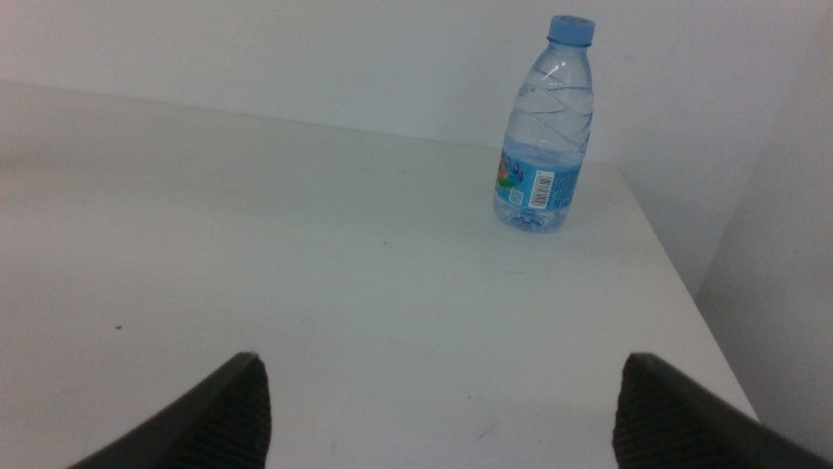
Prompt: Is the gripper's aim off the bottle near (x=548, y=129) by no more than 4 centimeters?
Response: No.

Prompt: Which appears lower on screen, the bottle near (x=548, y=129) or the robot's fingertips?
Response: The robot's fingertips are lower in the photo.

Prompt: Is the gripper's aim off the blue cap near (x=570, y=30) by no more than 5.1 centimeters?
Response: No.

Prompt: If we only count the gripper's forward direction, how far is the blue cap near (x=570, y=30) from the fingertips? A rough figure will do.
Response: Around 35 centimeters to go.

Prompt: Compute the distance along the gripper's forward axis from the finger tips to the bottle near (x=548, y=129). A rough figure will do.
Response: That'd be 35 centimeters.

